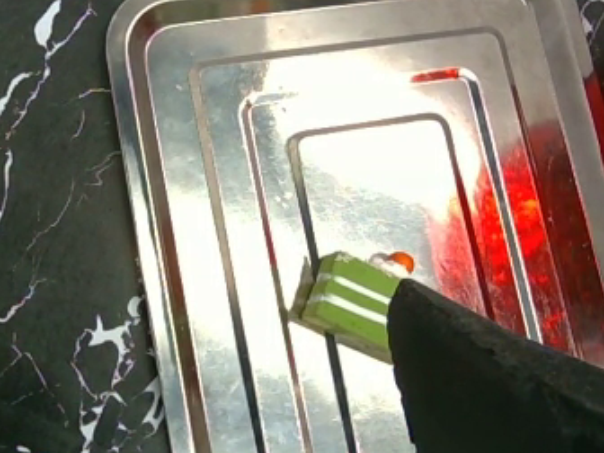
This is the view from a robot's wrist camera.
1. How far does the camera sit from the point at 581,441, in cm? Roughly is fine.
approx. 8 cm
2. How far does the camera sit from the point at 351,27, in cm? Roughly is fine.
approx. 38 cm
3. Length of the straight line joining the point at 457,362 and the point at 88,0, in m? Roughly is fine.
approx. 0.30 m
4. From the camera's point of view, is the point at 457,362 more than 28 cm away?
no
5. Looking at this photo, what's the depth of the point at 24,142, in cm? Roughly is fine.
approx. 33 cm
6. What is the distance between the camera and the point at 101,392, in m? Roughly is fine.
approx. 0.32 m
